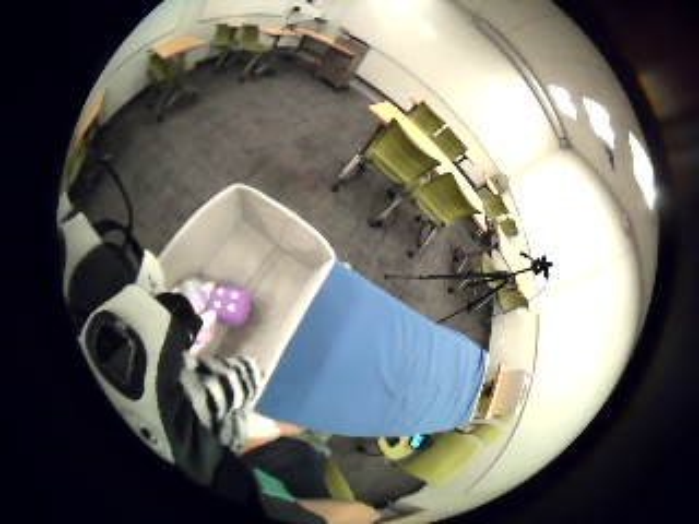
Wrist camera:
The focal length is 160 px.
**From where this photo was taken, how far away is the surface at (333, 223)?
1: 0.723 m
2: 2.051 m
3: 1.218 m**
3

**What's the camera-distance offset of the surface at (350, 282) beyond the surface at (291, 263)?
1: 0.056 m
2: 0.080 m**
2

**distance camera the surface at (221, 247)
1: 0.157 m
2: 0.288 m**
2

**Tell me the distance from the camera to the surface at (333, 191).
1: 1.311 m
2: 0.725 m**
1

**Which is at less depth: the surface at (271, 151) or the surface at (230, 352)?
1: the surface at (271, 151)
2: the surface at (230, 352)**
2

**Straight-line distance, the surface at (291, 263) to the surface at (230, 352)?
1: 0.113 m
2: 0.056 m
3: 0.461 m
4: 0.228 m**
4

